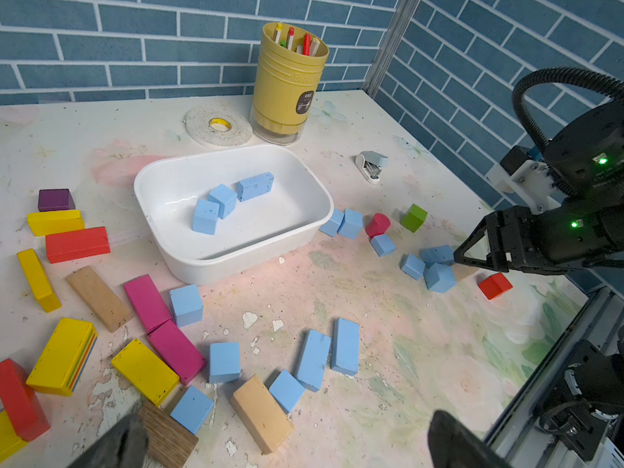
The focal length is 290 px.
Given the point at (555,418) and the point at (21,317), return the one closer to the camera.
A) the point at (21,317) B) the point at (555,418)
A

Given the point at (121,78) and the point at (321,271), return the one closer to the camera.
A) the point at (121,78) B) the point at (321,271)
B

Given the point at (349,298) and the point at (222,429), return the one closer to the camera.
A) the point at (222,429) B) the point at (349,298)
A

Estimate depth: the point at (378,356).
A) 77 mm B) 813 mm C) 370 mm D) 169 mm
C

What distance separates the point at (121,78) from the point at (555,418)?
A) 217 mm B) 820 mm C) 421 mm
B

Compute the norm of the vector from the point at (321,271) to the point at (21,317).
A) 144 mm B) 339 mm C) 221 mm
B

Estimate the distance that separates the point at (349,298) and the point at (378,356).
A) 79 mm B) 121 mm
A

